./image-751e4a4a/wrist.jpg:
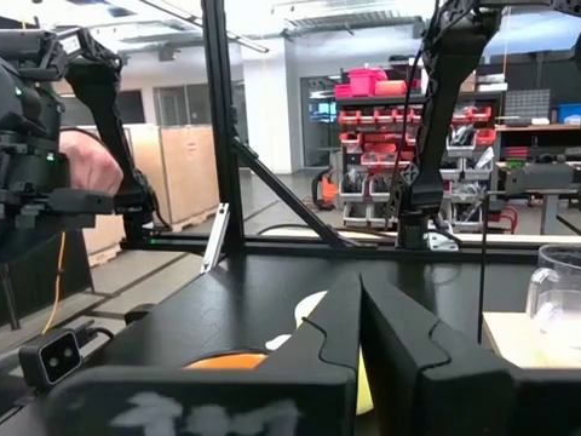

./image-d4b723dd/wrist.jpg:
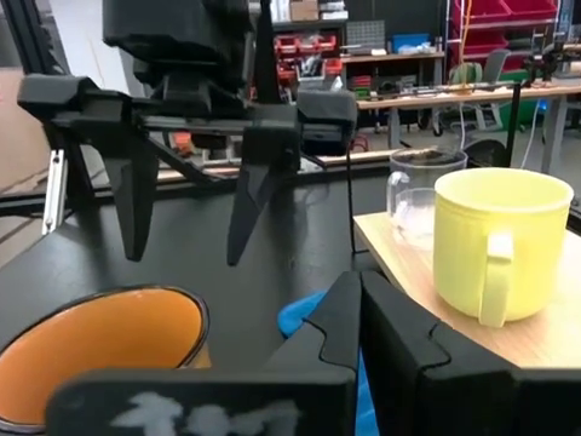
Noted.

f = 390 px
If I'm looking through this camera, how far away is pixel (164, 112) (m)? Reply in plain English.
Pixel (164, 112) appears at a camera distance of 0.23m.

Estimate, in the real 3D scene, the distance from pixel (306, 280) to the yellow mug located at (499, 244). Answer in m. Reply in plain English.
Pixel (306, 280) and the yellow mug located at (499, 244) sit about 0.25m from each other.

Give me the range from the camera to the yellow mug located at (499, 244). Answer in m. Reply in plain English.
In camera coordinates, the yellow mug located at (499, 244) has a depth of 0.21m.

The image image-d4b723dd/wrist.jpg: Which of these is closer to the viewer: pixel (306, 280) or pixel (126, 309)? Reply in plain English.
The nearer to the camera, of pixel (306, 280) and pixel (126, 309), is pixel (126, 309).

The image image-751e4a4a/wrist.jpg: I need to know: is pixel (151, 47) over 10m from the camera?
Nope.

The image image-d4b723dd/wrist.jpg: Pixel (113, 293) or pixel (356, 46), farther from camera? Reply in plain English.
Out of pixel (113, 293) and pixel (356, 46), the one further from the camera is pixel (356, 46).

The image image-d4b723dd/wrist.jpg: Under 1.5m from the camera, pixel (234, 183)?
Yep.

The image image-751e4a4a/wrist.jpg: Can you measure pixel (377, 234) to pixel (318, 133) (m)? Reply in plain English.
The distance of pixel (377, 234) from pixel (318, 133) is about 4.25m.

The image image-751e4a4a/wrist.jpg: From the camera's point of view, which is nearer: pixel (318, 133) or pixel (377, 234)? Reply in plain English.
Of pixel (318, 133) and pixel (377, 234), the shallower in depth is pixel (377, 234).

